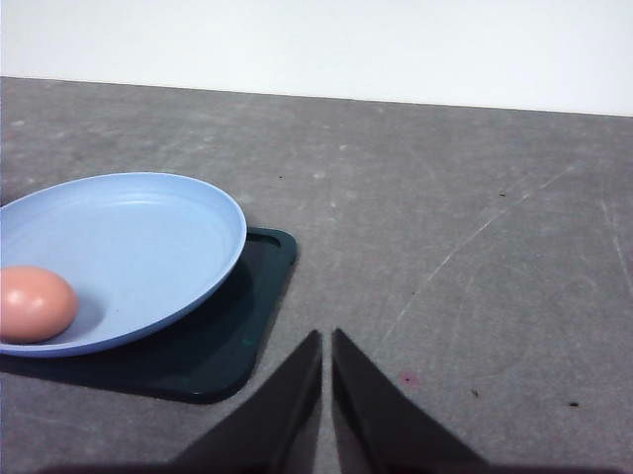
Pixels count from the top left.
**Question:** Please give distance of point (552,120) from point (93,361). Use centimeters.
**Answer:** 65 centimeters.

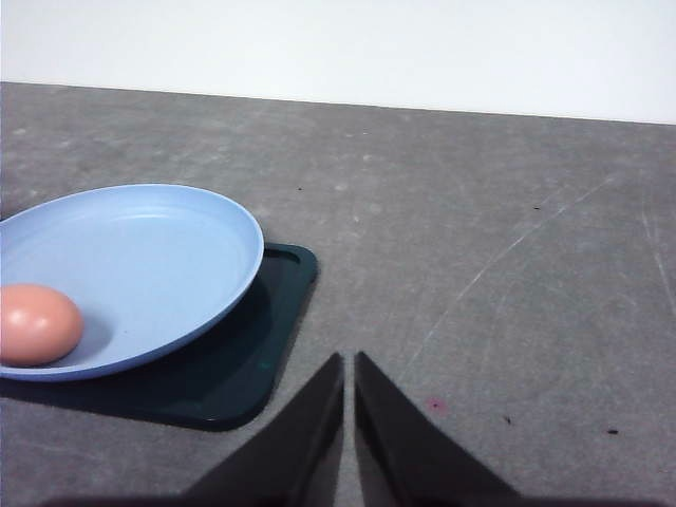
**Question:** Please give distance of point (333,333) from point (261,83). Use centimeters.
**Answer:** 53 centimeters.

